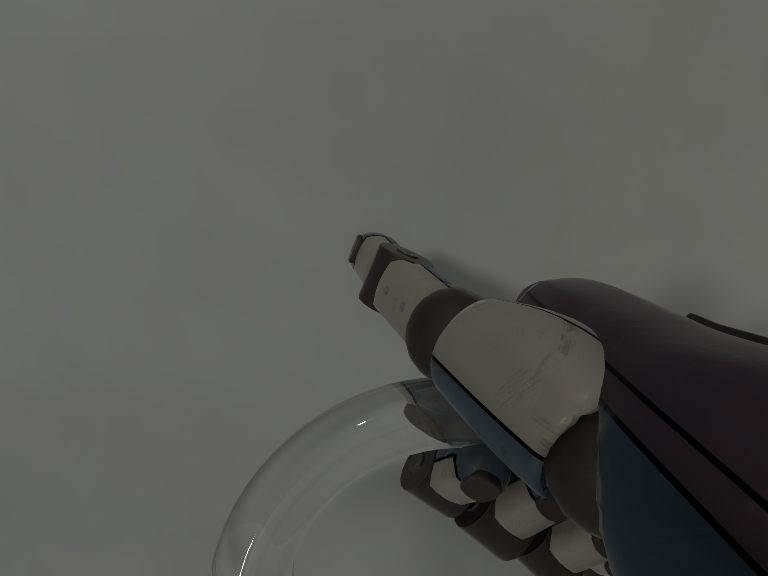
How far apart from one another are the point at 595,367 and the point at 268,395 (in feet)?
0.480

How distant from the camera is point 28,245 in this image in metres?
0.182

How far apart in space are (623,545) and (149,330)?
17.1cm

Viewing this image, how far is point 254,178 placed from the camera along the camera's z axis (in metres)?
0.182

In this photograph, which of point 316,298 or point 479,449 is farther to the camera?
point 316,298

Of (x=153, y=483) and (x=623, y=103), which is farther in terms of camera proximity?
(x=153, y=483)

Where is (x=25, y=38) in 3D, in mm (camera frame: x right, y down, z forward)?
(-110, -77, 167)

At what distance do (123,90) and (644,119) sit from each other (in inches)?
6.82

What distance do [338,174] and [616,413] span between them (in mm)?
136

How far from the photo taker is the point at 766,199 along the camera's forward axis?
0.646ft

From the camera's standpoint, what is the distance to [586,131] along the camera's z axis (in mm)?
187

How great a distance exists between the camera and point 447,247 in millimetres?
192

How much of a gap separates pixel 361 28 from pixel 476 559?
0.677 ft

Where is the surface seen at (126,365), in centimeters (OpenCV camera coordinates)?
(-9.2, 2.8, 19.4)

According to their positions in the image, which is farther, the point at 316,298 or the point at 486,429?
the point at 316,298

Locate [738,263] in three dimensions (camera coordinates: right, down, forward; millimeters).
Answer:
(132, -9, 202)

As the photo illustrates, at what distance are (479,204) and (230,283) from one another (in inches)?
3.59

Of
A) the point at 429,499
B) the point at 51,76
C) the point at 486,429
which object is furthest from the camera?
the point at 51,76

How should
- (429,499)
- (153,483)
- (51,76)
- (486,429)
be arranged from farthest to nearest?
(153,483)
(51,76)
(429,499)
(486,429)

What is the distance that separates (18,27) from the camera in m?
0.167

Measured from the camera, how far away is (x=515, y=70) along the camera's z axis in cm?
18.0

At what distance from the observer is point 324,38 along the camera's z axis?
0.174 m

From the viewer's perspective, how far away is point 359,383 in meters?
0.202
